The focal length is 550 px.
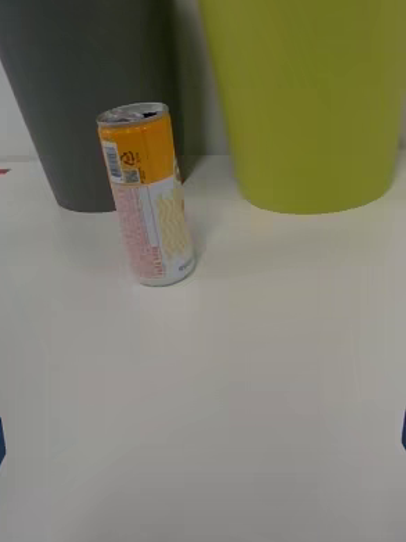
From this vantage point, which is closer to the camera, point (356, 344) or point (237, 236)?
point (356, 344)

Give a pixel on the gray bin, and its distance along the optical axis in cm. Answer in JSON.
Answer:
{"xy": [90, 83], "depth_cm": 50.0}

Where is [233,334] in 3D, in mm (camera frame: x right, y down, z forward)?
(21, 43, 368)

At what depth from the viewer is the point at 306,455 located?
273 millimetres

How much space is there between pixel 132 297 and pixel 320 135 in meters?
0.211

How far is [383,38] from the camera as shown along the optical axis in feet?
1.403

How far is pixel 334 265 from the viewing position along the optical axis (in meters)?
0.426

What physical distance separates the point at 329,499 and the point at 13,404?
0.198 metres

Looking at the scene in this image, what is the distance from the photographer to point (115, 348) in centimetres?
37.2

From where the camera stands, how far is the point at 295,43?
421 mm

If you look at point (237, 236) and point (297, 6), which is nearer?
point (297, 6)

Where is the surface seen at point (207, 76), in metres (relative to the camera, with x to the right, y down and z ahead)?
(0.005, -0.232, 0.646)

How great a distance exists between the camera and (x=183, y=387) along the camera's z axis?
329 mm

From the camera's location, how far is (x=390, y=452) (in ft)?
0.874

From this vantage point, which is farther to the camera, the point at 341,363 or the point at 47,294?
the point at 47,294

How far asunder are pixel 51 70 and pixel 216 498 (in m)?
0.400

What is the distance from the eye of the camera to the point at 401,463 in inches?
10.24

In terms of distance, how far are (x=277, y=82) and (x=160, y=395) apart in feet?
0.896

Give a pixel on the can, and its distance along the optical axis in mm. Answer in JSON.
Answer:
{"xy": [148, 194], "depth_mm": 392}

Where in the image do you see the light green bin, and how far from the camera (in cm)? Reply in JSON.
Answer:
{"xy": [313, 63], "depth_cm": 42.8}
